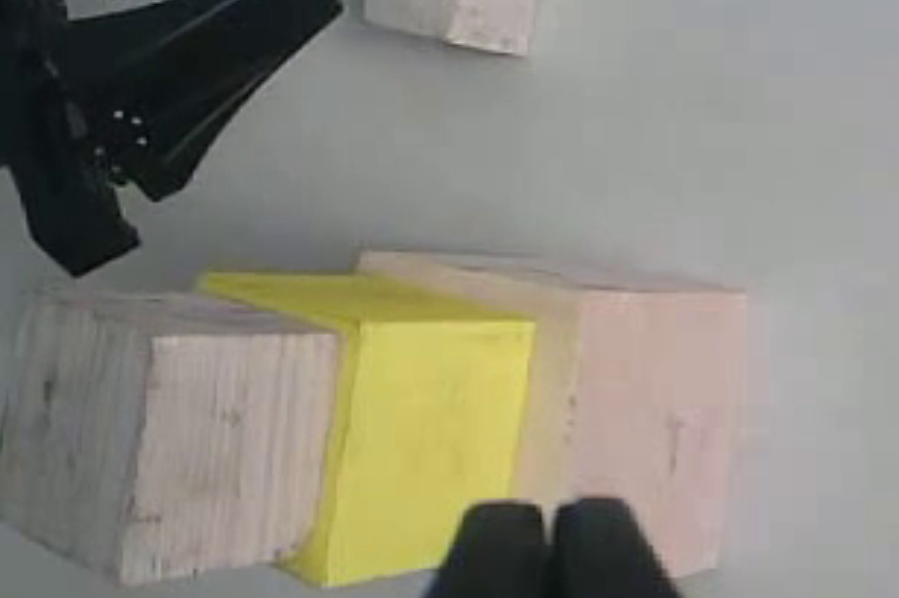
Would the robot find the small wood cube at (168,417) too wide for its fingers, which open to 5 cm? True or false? True
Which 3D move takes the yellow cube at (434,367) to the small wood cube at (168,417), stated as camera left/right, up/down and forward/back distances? Left by 5.1 cm, down by 0.4 cm, back by 5.4 cm
